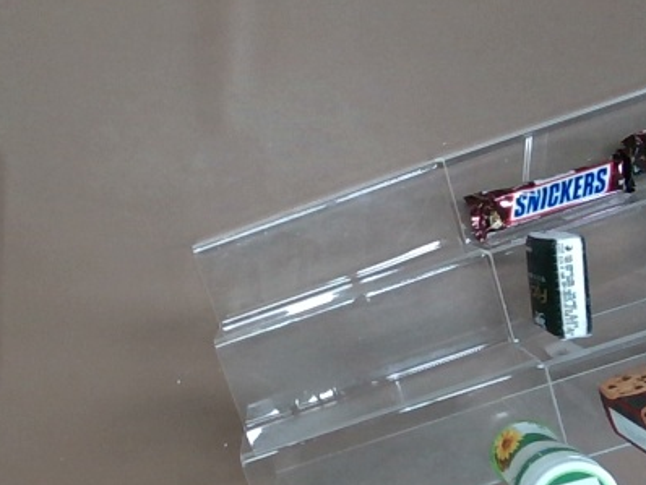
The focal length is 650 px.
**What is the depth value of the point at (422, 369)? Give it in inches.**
23.1 inches

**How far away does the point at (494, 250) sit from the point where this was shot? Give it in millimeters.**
568 millimeters

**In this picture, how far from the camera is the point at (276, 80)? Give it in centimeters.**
56.6 centimeters

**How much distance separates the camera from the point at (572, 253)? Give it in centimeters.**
45.9 centimeters

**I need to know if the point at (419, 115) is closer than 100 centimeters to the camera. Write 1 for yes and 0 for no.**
1

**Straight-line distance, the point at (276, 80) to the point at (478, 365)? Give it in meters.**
0.303 meters

